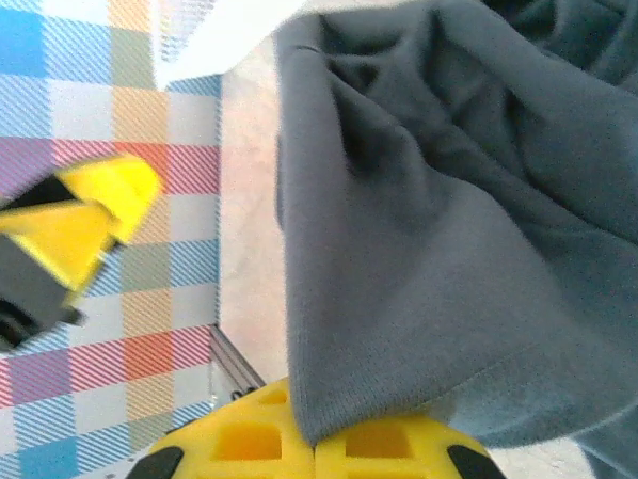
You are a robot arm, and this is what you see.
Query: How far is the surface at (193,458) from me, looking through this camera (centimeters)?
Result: 6.0 centimetres.
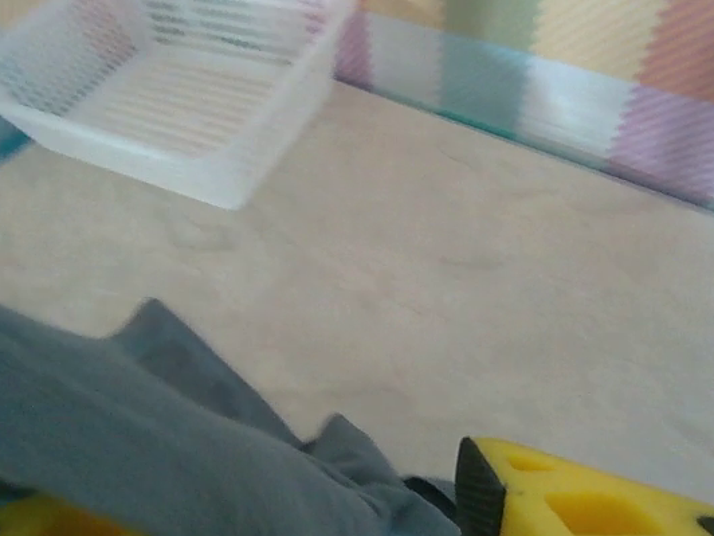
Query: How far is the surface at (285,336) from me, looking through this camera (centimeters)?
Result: 41.0 centimetres.
